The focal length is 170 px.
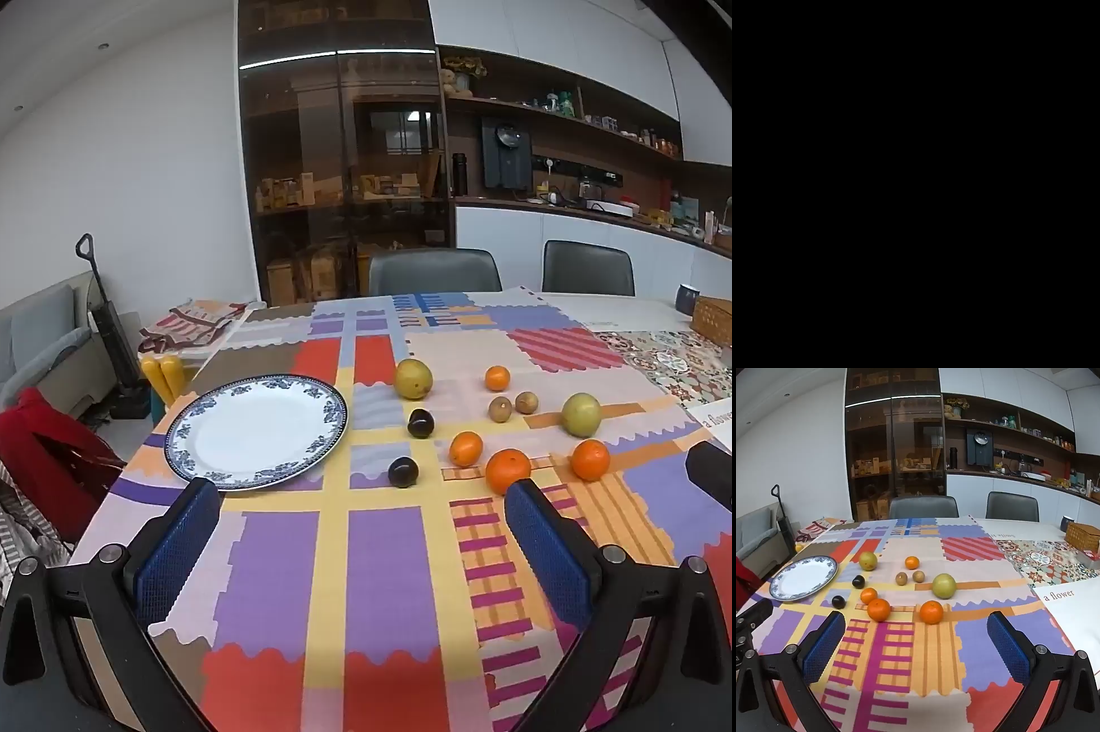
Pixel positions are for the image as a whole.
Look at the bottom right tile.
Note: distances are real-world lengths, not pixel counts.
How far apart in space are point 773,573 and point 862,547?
6.719 ft

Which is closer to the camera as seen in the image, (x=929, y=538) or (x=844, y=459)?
(x=929, y=538)

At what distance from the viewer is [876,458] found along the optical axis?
1.33 m

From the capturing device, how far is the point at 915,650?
0.23 metres

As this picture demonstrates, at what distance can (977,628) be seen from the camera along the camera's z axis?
0.25 m

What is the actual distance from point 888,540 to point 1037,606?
504mm

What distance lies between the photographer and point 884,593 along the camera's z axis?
34.7 cm

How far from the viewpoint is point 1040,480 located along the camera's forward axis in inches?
46.25

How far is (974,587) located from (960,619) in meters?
0.10

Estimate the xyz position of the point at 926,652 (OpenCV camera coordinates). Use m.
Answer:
(0.012, 0.149, 0.220)

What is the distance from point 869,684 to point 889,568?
29.8 cm

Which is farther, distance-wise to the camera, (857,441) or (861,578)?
(857,441)

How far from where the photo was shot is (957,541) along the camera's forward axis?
0.58 m

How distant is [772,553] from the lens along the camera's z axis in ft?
5.12

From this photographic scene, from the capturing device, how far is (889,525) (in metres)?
0.77

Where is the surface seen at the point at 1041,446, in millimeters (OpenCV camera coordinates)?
(1429, -1232, 1342)

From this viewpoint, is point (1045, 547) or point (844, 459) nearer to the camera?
point (1045, 547)

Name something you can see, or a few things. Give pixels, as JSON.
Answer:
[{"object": "wicker box", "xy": [1086, 536]}, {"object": "dark mug", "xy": [1066, 523]}]
